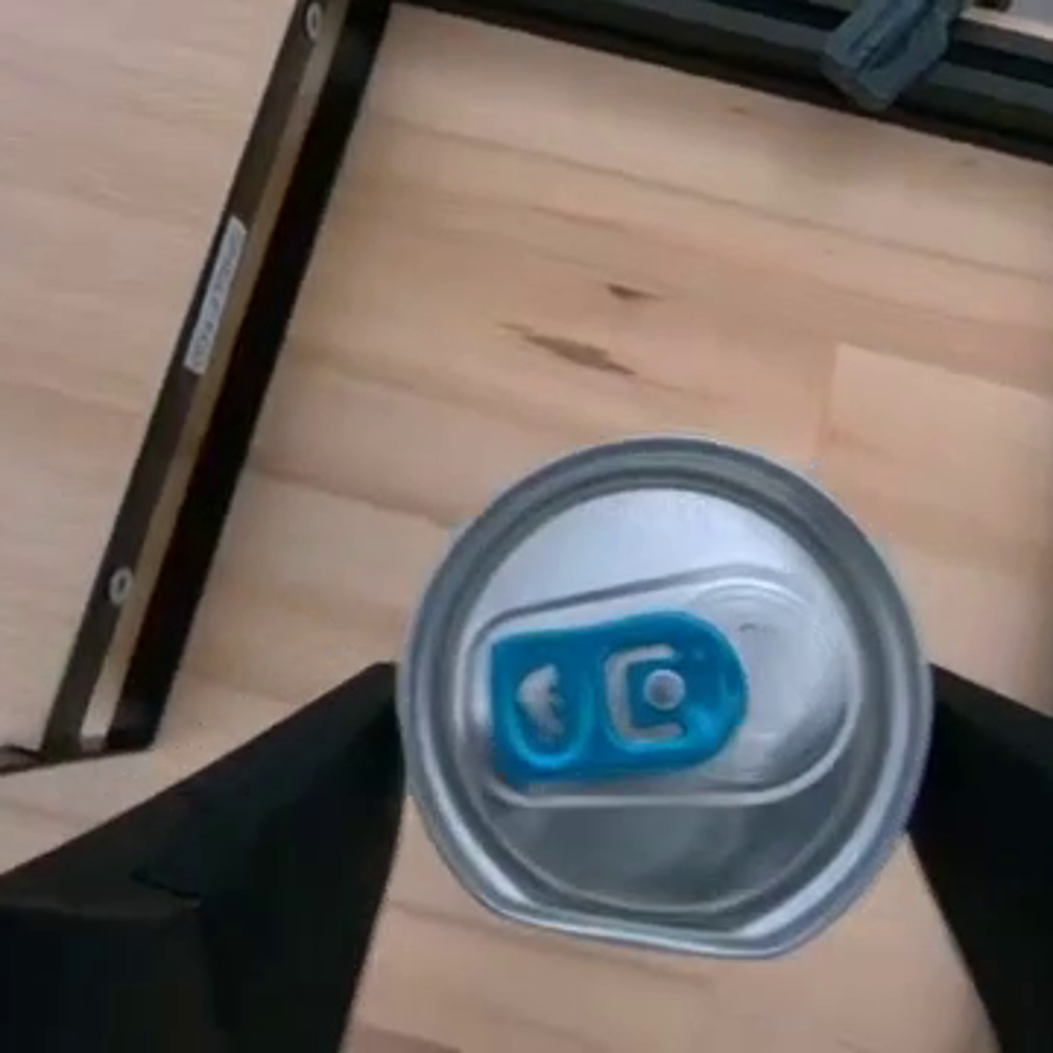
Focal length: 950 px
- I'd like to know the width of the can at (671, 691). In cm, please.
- 5.1 centimetres or so.
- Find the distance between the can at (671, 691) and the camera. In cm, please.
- That's 9.1 centimetres.
